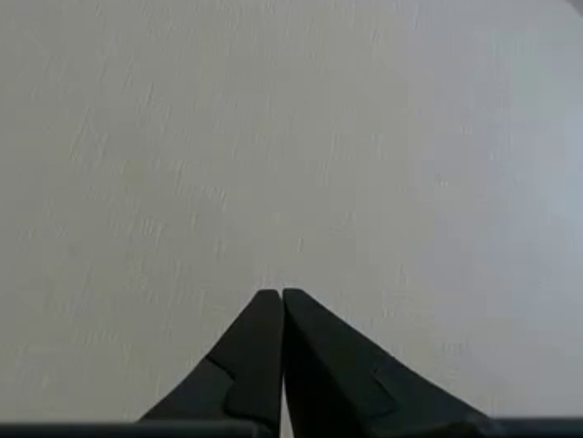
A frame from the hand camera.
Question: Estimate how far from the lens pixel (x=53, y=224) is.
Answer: Close to 153 mm.

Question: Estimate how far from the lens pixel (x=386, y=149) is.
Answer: Close to 192 mm.

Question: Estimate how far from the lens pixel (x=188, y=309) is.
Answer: Close to 154 mm.

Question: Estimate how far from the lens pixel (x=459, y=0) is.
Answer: Close to 229 mm.

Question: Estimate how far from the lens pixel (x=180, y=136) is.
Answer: Close to 174 mm.

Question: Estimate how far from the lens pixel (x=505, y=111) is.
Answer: Close to 212 mm.

